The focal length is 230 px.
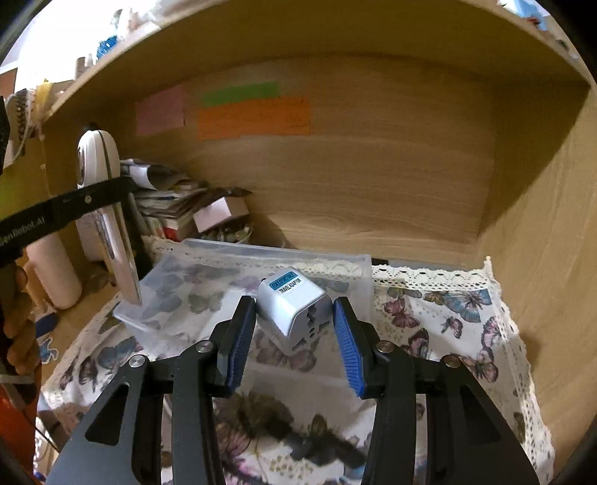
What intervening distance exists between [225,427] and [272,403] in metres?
0.053

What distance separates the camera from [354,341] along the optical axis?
0.272ft

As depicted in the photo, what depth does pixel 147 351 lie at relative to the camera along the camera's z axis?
0.737ft

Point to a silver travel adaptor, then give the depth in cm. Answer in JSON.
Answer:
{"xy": [295, 313], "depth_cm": 10.4}

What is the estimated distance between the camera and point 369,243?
0.397 metres

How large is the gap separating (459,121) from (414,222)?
0.635ft

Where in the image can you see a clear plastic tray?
[335, 261]

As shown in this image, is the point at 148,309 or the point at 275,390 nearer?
the point at 275,390

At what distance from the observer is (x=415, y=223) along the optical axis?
0.354m

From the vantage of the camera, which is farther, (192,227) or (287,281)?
(192,227)

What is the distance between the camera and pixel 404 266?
1.078 ft

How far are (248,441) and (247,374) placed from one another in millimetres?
76

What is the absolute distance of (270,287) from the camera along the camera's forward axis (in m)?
0.116

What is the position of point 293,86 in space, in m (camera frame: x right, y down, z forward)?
(0.001, -0.245, 0.290)

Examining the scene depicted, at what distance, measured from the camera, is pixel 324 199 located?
378 millimetres

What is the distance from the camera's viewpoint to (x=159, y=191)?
0.336 metres

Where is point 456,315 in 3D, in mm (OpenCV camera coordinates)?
(230, 96, 255)

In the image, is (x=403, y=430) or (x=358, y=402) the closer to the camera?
(x=403, y=430)

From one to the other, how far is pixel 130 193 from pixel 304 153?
294 millimetres

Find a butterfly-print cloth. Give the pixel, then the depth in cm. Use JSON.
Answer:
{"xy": [447, 316], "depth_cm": 25.5}
